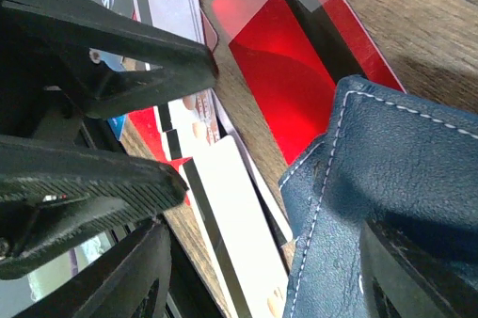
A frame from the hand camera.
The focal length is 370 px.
Input: Along the camera's depth axis, is the dark navy card holder at (x=450, y=196) farther or closer than the red striped credit card at (x=290, y=64)?
Output: closer
Input: To get the dark navy card holder at (x=450, y=196) to the horizontal middle of the wrist-camera image, which way does it need to be moved sideways?
Output: left
Input: Seen from the wrist camera, is moving the red striped credit card at (x=290, y=64) toward the dark navy card holder at (x=450, y=196) a move to the right or to the left?
Output: right
